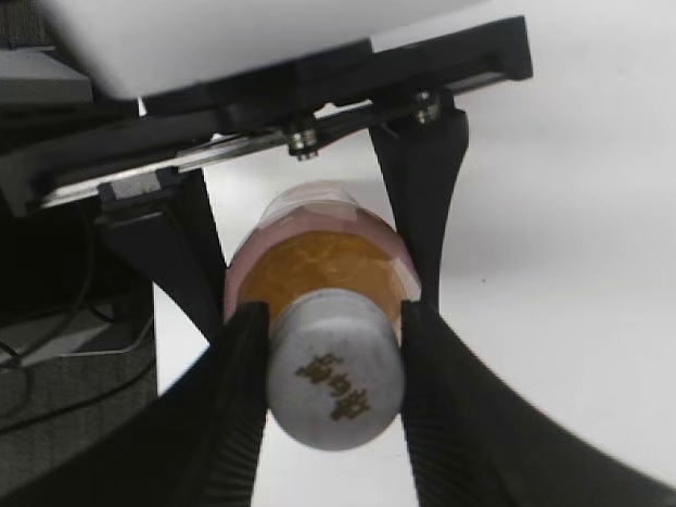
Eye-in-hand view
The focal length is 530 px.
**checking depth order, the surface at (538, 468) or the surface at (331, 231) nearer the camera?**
The surface at (538, 468) is nearer.

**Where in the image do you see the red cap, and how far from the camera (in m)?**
There isn't a red cap in this view.

